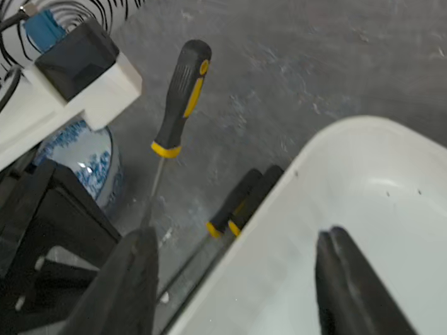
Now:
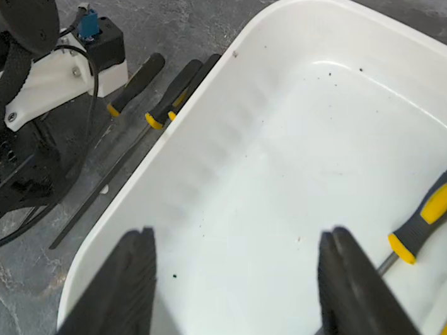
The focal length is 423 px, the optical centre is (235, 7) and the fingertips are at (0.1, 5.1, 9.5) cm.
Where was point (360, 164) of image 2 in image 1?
[423, 295]
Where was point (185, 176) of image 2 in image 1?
[248, 294]
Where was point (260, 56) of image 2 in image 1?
[320, 175]
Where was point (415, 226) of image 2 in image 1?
out of view
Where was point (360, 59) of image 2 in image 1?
[419, 182]
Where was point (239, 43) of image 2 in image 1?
[301, 162]
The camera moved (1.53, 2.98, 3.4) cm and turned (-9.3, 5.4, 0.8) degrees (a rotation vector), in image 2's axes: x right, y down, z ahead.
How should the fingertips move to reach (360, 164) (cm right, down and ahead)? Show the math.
Match in image 1: (423, 295)
Lens distortion: small, but non-square pixels can throw off triangulation
Estimated depth: about 26.6 cm
Right of the camera: about 7.9 cm
Down from the camera: about 9.2 cm
From the fingertips = (right, down, depth) - fingertips = (7.9, 9.2, 26.6) - (0.1, 5.1, 9.5) = (7.8, 4.1, 17.1) cm
Between the fingers? no
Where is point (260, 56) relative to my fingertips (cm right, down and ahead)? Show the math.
Match in image 1: (320, 175)
Lens distortion: small, but non-square pixels can throw off triangulation
Estimated depth: about 29.1 cm
Right of the camera: about 1.8 cm
Down from the camera: about 3.2 cm
From the fingertips = (right, down, depth) - fingertips = (1.8, 3.2, 29.1) - (0.1, 5.1, 9.5) = (1.7, -1.9, 19.6) cm
Between the fingers? no
